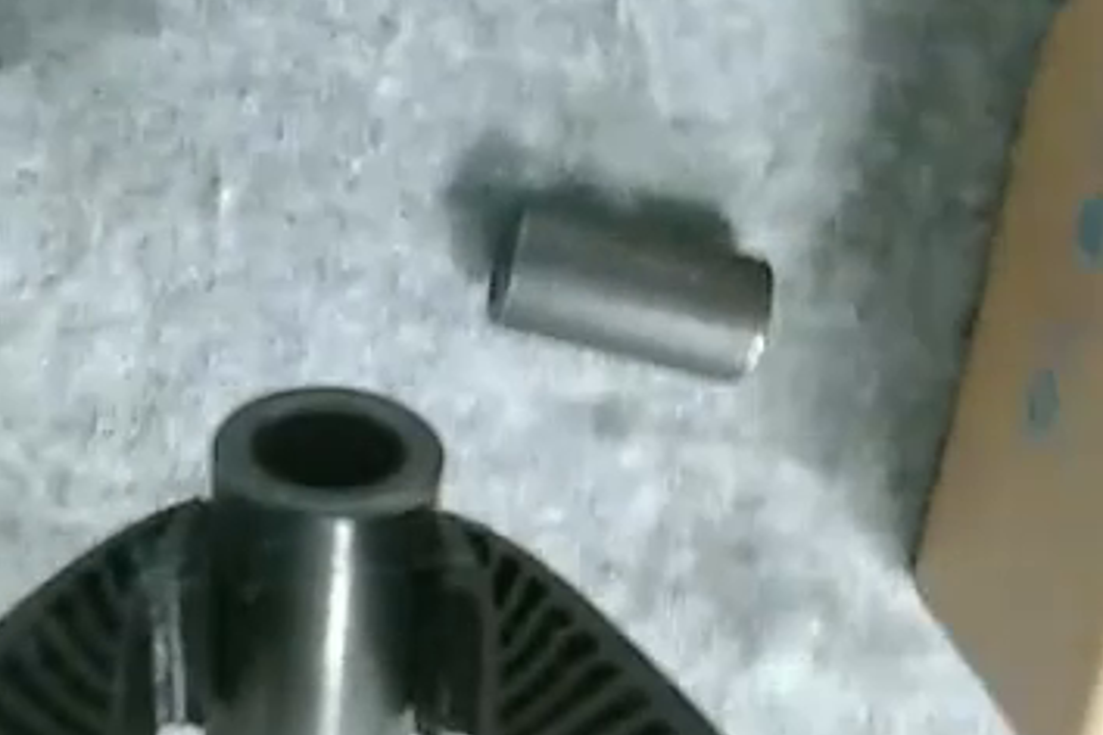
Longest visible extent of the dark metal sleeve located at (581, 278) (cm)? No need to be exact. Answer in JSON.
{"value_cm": 4}
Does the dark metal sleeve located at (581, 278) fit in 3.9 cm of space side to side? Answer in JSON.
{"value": true}
